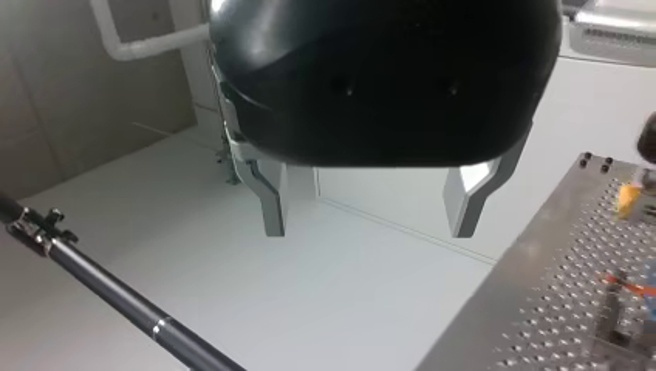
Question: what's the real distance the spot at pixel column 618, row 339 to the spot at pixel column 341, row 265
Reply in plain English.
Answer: Straight-line distance, the spot at pixel column 618, row 339 to the spot at pixel column 341, row 265: 1.23 meters.

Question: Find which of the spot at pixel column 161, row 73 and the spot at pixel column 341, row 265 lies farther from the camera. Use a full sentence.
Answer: Of the pair the spot at pixel column 161, row 73 and the spot at pixel column 341, row 265, the one farther out is the spot at pixel column 161, row 73.

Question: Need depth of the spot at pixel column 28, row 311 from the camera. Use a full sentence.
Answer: Looking through the camera, the spot at pixel column 28, row 311 is about 1.55 meters away.

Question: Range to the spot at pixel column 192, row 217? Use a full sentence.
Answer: The estimated depth of the spot at pixel column 192, row 217 from the camera is 1.96 meters.

